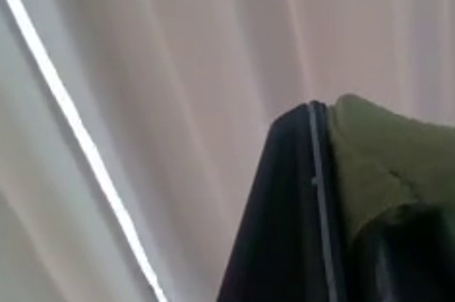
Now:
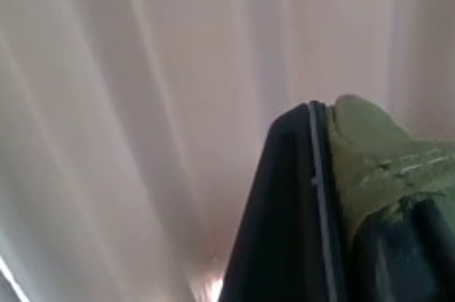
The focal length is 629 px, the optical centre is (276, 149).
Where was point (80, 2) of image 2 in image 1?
[242, 18]
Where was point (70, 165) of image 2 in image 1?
[220, 180]
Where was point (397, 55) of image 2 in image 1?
out of view
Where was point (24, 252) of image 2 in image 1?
[171, 263]
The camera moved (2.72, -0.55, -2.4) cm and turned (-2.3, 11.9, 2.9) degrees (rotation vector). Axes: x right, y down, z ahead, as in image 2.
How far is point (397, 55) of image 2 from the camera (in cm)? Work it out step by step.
Match in image 1: out of view, so can't triangulate
Depth ≈ 92.4 cm
